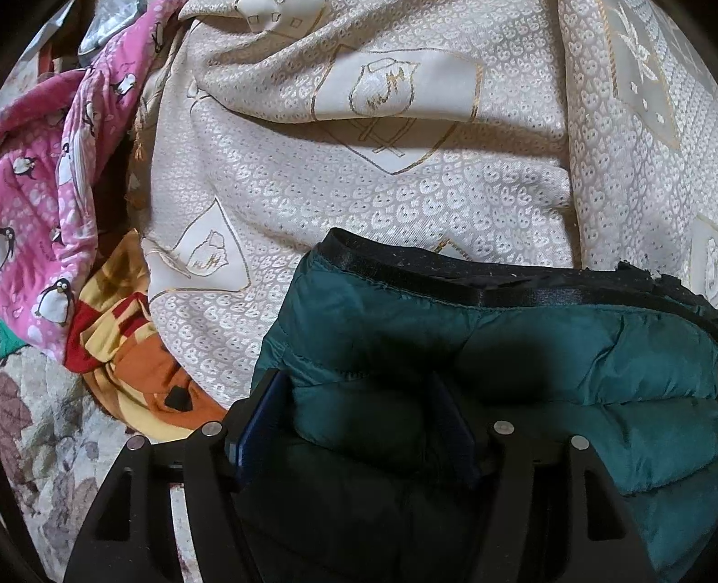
* **measured depth of the dark green quilted puffer jacket at x=563, y=351 (inches):** 3
* **the cream crest-patterned bedspread at x=359, y=187 observed depth (inches):** 7
* **the point at x=566, y=150 camera range (inches):** 5
* **farther one between the point at x=529, y=107 and the point at x=319, y=507:** point at x=529, y=107
* **est. distance the dark green quilted puffer jacket at x=563, y=351 to the cream crest-patterned bedspread at x=359, y=187 (inches):** 6
